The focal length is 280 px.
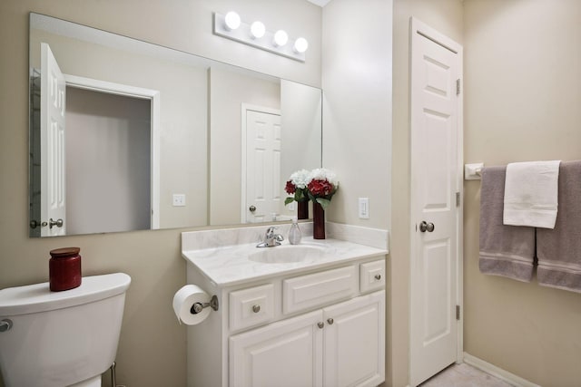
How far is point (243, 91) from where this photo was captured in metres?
1.69

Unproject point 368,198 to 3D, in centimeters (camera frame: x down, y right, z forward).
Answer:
(3, 45, 162)

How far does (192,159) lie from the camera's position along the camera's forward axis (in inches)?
59.3

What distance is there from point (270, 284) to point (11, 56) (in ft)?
4.51

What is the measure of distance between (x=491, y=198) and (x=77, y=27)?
7.48 ft

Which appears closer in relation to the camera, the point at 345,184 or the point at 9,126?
the point at 9,126

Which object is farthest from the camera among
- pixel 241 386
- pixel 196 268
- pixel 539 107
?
pixel 539 107

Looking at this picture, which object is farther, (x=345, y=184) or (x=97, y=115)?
(x=345, y=184)

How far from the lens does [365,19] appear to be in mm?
1647

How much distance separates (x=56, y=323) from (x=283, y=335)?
2.72 feet

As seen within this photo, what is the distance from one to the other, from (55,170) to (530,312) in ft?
8.31

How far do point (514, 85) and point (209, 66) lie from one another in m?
1.77

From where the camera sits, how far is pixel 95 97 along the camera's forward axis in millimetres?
1270

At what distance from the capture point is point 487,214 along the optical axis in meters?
1.65

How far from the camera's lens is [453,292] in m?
1.83

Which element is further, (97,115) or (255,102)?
(255,102)

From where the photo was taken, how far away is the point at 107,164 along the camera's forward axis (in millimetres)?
1301

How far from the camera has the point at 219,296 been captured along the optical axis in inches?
40.9

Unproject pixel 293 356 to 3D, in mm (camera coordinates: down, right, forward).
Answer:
(691, 13, 1178)

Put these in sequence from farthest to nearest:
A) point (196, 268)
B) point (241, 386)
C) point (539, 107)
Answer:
point (539, 107) → point (196, 268) → point (241, 386)

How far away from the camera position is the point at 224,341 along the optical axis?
3.36 feet

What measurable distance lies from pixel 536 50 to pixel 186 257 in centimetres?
220

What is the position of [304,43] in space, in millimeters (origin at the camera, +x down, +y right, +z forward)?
(-989, 93, 1839)
